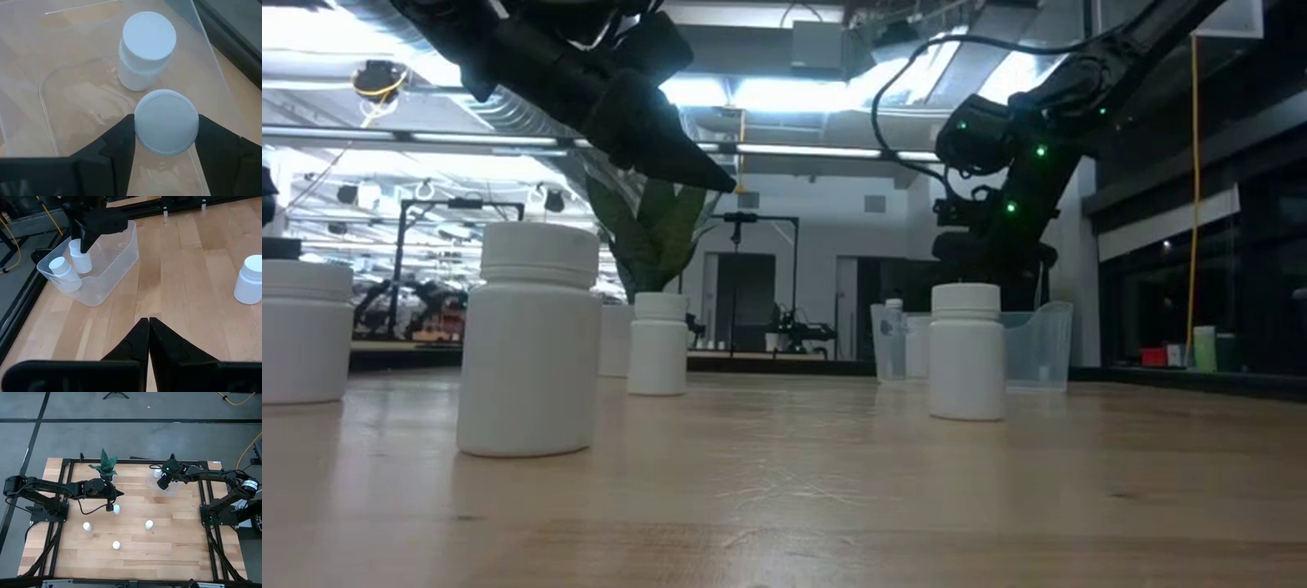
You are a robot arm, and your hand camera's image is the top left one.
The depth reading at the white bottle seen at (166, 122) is 9.8 cm.
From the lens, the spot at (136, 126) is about 9.9 cm away.
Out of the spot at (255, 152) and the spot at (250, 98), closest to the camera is the spot at (255, 152).
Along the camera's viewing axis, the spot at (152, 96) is 10.0 cm out.
